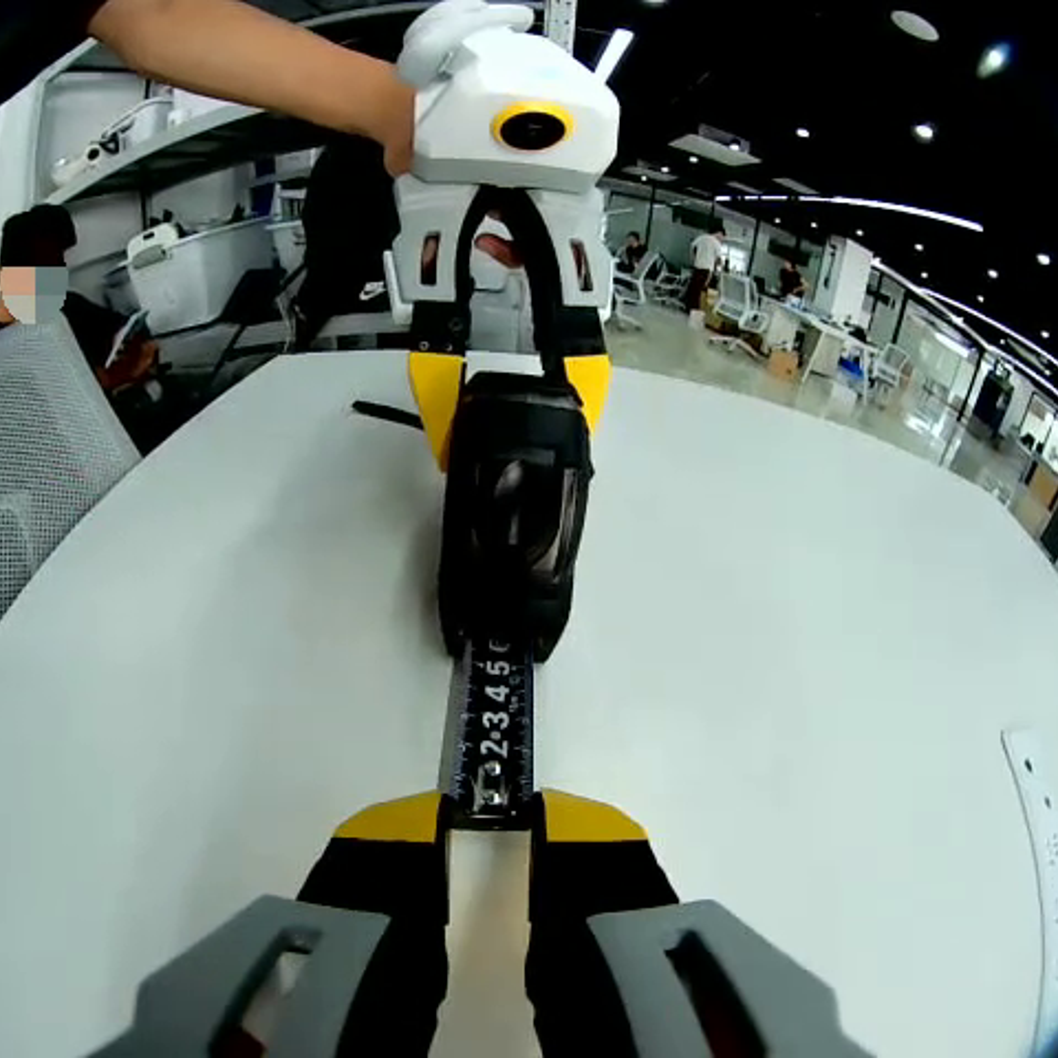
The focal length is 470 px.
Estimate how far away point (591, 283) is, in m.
0.175
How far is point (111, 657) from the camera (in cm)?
15.7
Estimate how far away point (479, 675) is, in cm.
14.9
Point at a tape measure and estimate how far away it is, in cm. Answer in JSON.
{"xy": [492, 770], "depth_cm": 12.2}
